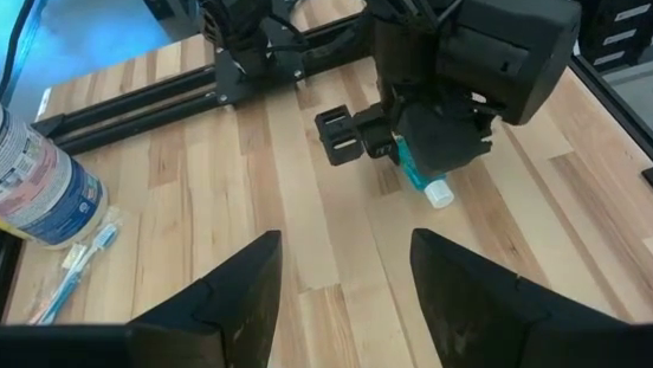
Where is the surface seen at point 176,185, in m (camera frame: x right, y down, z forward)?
(-0.194, 0.001, 0.489)

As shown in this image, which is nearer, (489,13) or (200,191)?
(489,13)

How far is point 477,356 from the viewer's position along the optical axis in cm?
7.4

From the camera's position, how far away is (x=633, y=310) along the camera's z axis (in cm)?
31.4

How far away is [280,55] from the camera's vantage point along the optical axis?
1.729ft

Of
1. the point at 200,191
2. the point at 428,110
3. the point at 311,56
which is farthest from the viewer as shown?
the point at 311,56

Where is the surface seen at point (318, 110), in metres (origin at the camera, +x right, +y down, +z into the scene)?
(-0.010, -0.096, 0.501)

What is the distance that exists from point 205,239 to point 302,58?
0.27 metres

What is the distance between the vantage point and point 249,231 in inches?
16.91

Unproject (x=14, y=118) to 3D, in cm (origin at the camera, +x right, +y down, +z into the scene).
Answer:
(-32.3, -6.7, 38.3)

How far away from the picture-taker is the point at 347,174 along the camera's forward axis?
1.446ft

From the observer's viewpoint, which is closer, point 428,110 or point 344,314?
point 428,110

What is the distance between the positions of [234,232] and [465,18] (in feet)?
1.04

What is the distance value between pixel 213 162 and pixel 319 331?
0.26 meters

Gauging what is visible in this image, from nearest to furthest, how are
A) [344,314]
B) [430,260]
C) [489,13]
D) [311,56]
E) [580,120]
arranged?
[430,260], [489,13], [344,314], [580,120], [311,56]

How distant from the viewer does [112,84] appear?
2.050ft

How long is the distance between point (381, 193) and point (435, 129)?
13.7cm

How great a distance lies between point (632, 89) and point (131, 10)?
107.49 inches

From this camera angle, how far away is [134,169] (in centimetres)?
52.0

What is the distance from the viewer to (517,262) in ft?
1.16

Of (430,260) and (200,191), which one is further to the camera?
(200,191)

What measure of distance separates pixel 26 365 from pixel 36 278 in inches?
21.47

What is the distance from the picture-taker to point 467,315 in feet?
0.25
